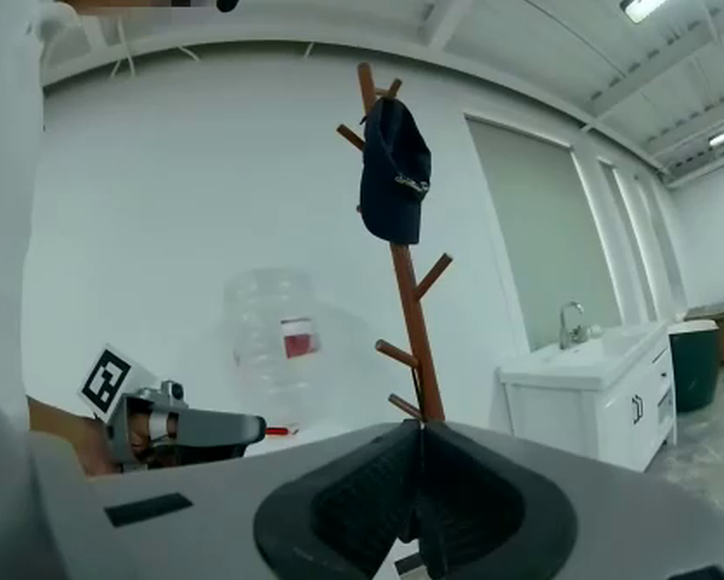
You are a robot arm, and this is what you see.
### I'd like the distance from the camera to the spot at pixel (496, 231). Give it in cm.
about 126.7 cm

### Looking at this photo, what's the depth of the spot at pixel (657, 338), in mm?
about 809 mm

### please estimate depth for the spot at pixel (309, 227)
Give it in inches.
about 42.5 in

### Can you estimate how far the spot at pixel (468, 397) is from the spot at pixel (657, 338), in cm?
about 109.5 cm

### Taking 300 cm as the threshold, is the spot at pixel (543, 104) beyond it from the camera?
no

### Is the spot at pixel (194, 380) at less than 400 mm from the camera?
no

